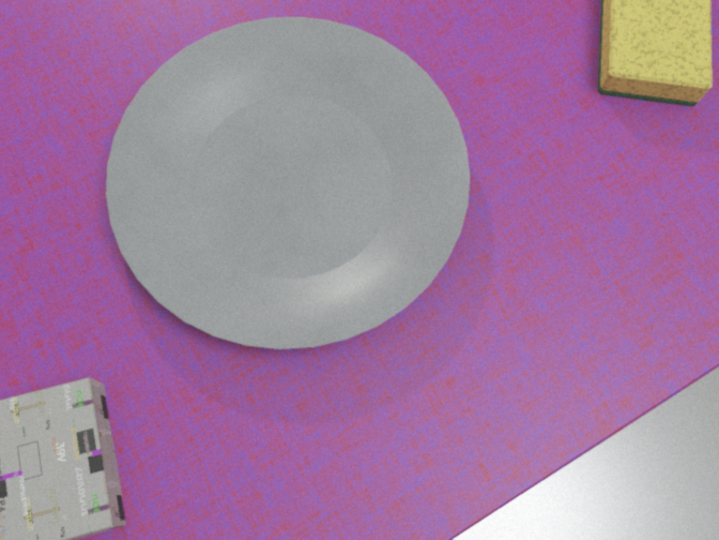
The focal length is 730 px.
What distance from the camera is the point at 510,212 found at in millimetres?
503

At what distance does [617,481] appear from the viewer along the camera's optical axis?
1187mm

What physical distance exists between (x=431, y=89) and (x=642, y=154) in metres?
0.160

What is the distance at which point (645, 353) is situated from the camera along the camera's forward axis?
0.475 metres

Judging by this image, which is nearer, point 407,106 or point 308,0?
point 407,106

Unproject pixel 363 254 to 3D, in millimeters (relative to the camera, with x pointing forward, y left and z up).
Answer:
(488, -3, 10)

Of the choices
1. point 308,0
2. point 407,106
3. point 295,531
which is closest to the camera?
point 295,531

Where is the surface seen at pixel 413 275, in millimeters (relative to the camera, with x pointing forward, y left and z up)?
(468, -35, -4)

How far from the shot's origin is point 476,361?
0.472 meters

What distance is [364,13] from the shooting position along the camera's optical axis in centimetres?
55.1

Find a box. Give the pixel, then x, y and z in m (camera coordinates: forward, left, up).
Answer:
[49, 464], at (0.424, 0.178, -0.112)

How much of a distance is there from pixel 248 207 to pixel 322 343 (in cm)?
11.3

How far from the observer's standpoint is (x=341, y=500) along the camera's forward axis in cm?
44.6

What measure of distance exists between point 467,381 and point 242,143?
22.6 centimetres

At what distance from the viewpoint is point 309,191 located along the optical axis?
0.502 m

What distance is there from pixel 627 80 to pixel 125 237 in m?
0.360

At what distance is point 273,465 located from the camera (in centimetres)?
45.2

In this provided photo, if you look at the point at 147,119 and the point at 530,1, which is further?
the point at 530,1

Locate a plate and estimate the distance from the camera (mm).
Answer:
(288, 182), 504 mm
